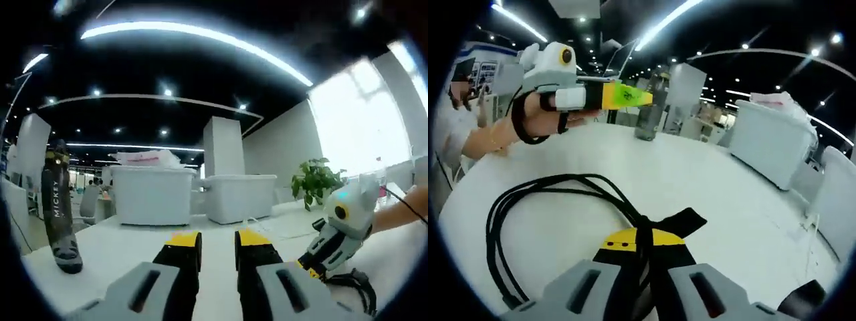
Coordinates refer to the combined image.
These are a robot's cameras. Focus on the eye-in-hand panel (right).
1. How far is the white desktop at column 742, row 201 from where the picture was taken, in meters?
It's about 0.244 m away.
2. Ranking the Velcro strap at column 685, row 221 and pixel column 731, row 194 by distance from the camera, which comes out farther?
It's pixel column 731, row 194.
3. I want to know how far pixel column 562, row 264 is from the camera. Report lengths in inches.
The depth is 3.0 in.
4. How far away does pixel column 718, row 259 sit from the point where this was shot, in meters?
Its depth is about 0.115 m.
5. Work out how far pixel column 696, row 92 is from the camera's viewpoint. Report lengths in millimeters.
The camera is 4572 mm from pixel column 696, row 92.
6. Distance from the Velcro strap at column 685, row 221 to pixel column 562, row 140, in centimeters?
Around 31.1 cm.
